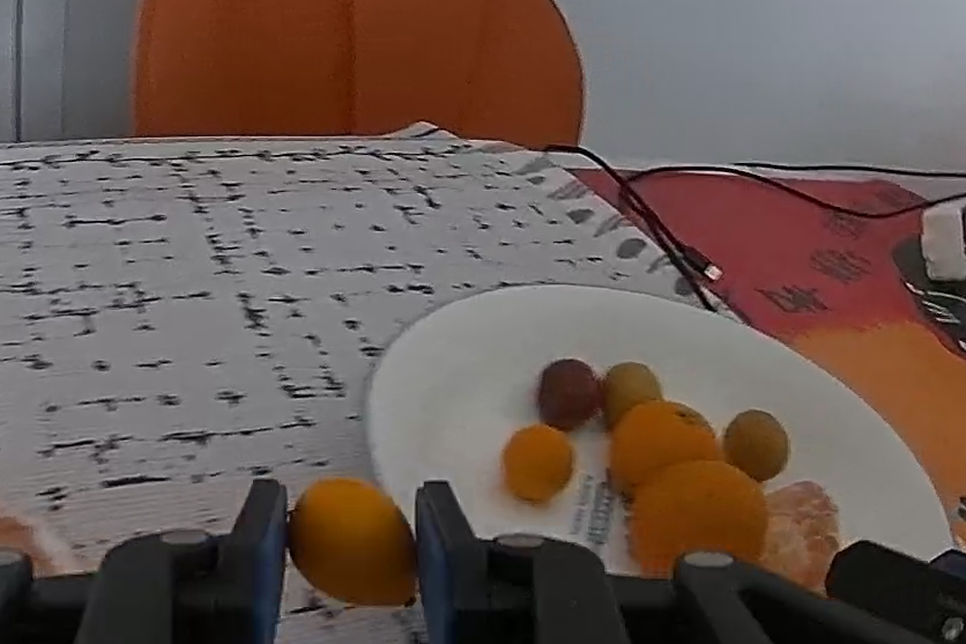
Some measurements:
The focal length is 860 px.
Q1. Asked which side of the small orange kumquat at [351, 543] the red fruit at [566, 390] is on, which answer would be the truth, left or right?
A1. right

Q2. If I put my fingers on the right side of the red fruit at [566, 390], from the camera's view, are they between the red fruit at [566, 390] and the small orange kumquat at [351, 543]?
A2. no

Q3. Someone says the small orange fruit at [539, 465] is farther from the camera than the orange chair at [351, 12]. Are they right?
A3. no

